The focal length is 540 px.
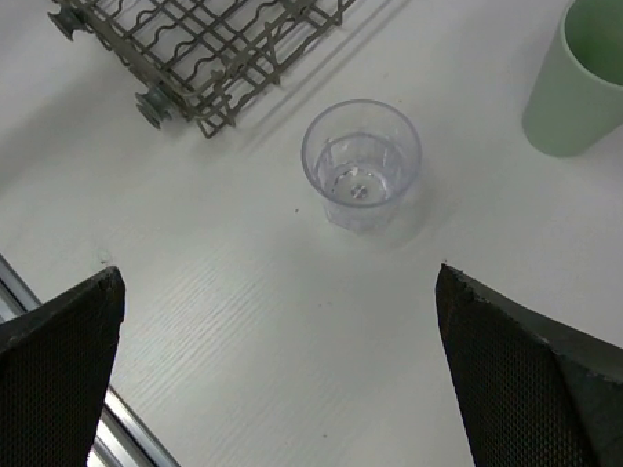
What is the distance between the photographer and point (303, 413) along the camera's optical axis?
0.412m

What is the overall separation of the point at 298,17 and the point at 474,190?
232 mm

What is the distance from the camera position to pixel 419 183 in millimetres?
459

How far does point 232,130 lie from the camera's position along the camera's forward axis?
18.95 inches

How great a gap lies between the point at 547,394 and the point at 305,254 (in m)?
0.360

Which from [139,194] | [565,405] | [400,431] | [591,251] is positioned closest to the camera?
[565,405]

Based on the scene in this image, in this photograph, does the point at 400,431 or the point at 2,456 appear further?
the point at 400,431

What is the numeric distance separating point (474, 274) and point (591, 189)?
123mm

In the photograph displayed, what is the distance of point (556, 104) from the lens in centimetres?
39.1

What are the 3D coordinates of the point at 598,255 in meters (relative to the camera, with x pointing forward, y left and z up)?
(0.434, -0.226, -0.017)

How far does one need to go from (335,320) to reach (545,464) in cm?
34.0

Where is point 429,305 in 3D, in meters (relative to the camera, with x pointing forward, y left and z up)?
(0.430, -0.092, -0.056)

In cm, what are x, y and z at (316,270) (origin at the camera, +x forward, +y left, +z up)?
(44.2, -0.3, -3.0)

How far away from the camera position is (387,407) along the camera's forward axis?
16.18 inches

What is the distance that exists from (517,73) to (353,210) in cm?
21.4

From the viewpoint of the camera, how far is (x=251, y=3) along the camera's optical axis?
20.40 inches

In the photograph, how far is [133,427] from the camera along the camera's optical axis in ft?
1.362

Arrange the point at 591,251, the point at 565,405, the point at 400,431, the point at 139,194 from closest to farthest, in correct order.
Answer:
the point at 565,405 → the point at 400,431 → the point at 591,251 → the point at 139,194

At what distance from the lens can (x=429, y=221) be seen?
17.67 inches

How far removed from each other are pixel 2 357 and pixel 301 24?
0.479 metres

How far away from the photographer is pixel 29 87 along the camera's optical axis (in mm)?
508

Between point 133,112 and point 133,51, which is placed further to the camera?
point 133,112

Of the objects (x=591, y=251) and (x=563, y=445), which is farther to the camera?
(x=591, y=251)
